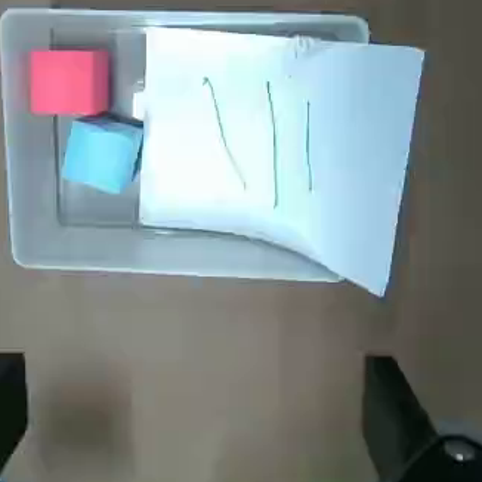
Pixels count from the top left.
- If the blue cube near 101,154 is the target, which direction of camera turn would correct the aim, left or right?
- left
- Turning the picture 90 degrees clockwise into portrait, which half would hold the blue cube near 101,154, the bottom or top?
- top
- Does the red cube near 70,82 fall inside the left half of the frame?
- yes
